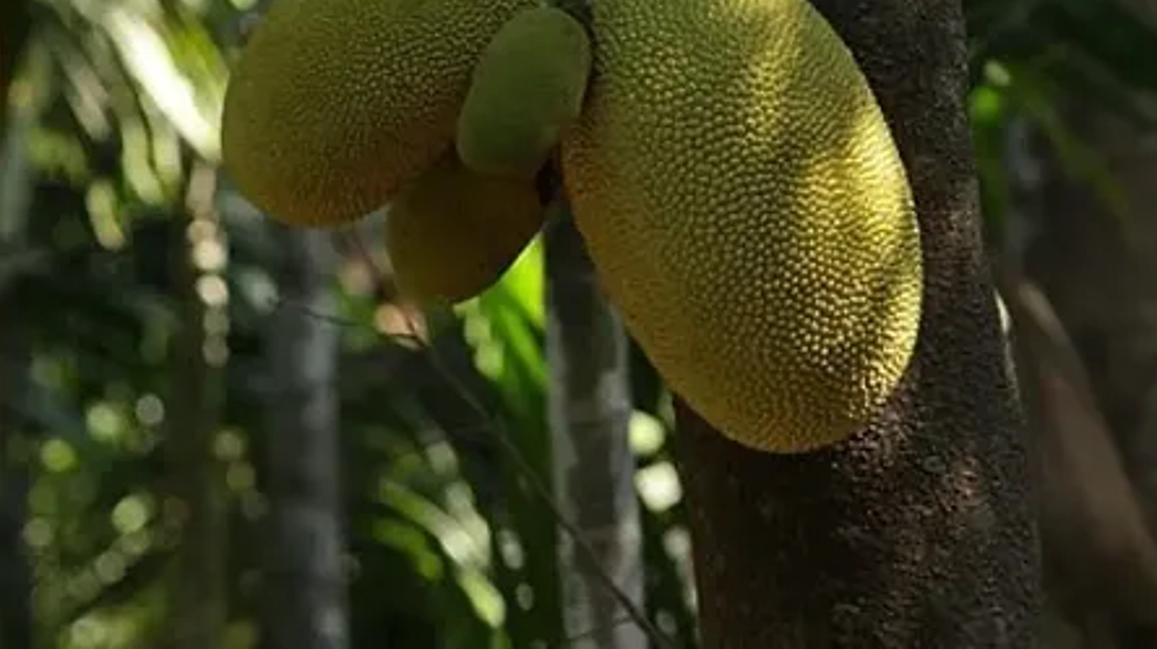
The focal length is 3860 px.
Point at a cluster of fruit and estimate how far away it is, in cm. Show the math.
Location: (603, 129)
Opposite edges: (269, 9), (921, 295)
Size in the image = sqrt((921 - 269)^2 + (295 - 9)^2) = 712 px
Actual size: about 49.4 cm
Distance = focal length * actual size / size in the image = 3860 * 49.4 / 712 = 267.8 cm
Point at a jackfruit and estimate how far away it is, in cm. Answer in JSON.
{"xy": [743, 201], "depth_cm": 263.4}
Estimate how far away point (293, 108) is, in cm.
283.2
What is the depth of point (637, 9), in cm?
269.8
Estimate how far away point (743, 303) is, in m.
2.632
